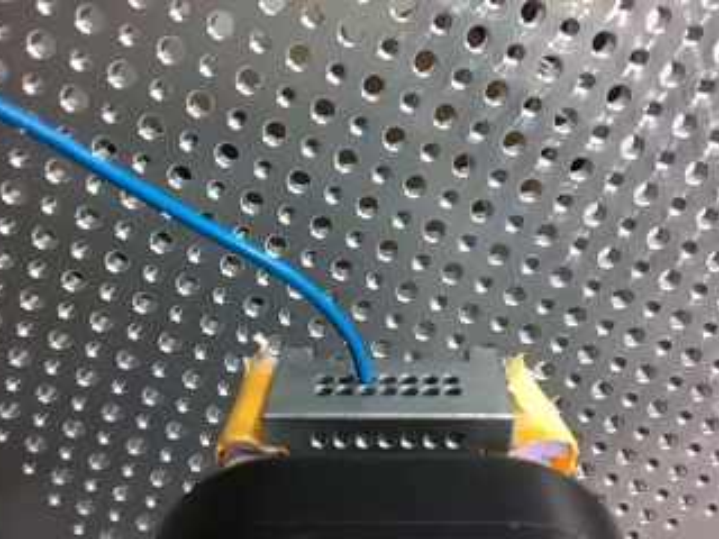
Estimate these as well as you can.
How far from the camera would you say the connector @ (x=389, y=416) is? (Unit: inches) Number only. 4
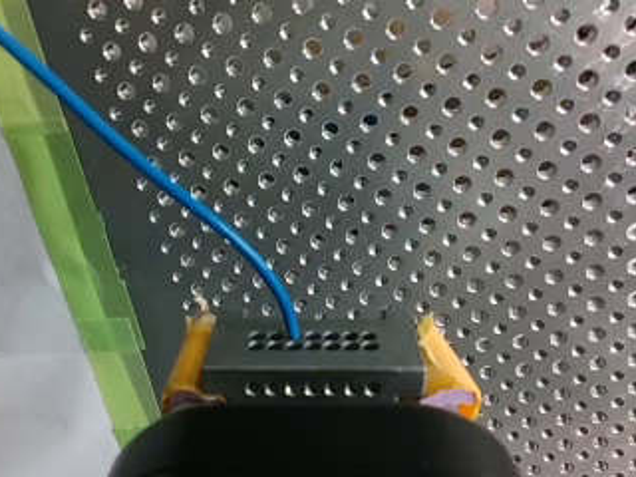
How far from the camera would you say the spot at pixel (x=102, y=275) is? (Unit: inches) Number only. 14
